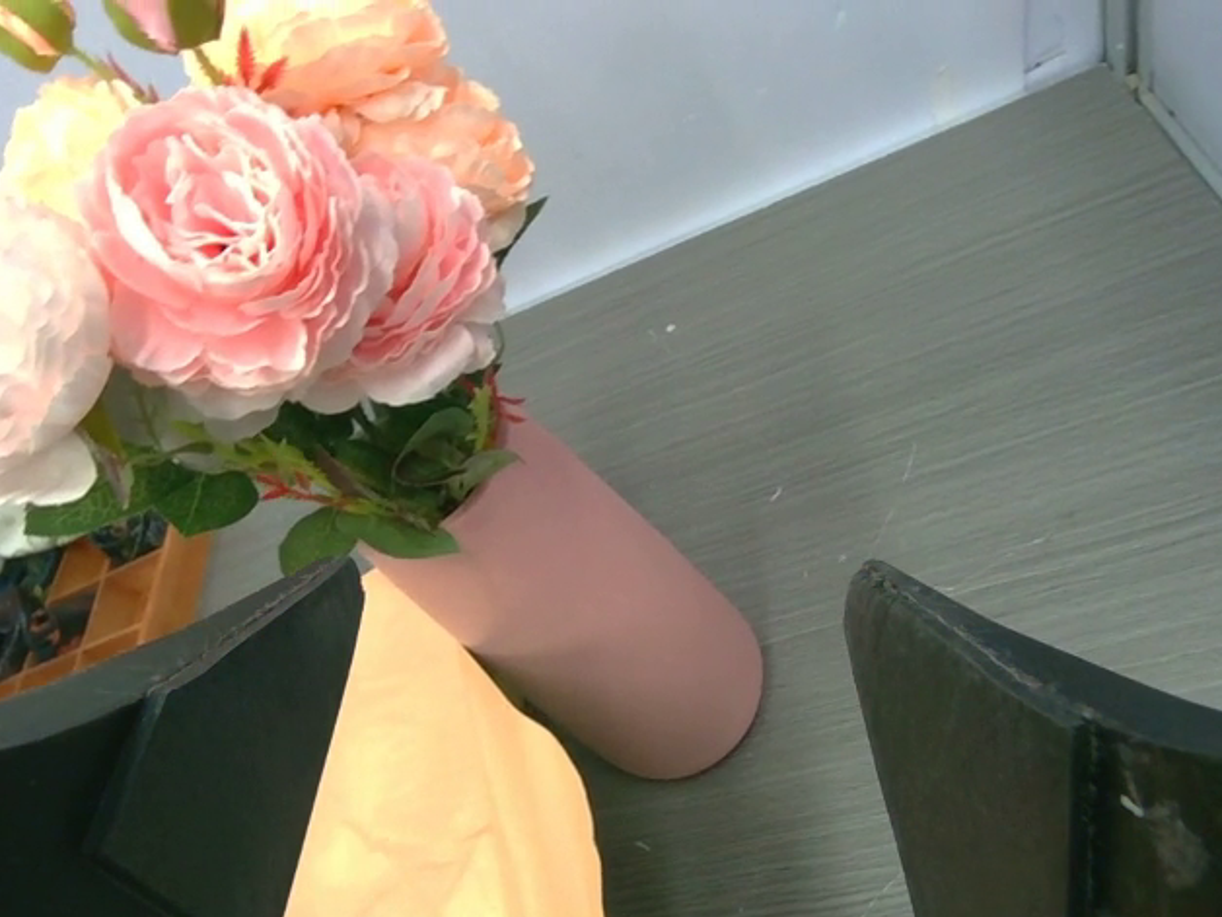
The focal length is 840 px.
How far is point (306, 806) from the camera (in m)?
0.13
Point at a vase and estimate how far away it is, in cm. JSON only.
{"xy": [573, 598], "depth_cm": 36.7}
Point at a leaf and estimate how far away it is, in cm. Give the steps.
Position in the image: (213, 501)
Edges: (175, 528), (240, 473)
Span in pixels = √((240 − 175)² + (528 − 473)²) = 85 px
Real span ≈ 2.4 cm
Depth = focal length × real span ÷ span in pixels = 840 × 2.4 ÷ 85 = 23.7 cm
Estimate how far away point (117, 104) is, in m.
0.28
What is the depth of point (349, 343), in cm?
20.7
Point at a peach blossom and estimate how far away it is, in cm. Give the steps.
Position in the image: (236, 219)
Edges: (111, 277), (388, 214)
Span in pixels = √((388 − 111)² + (277 − 214)²) = 284 px
Real span ≈ 6.3 cm
Depth = focal length × real span ÷ span in pixels = 840 × 6.3 ÷ 284 = 18.6 cm
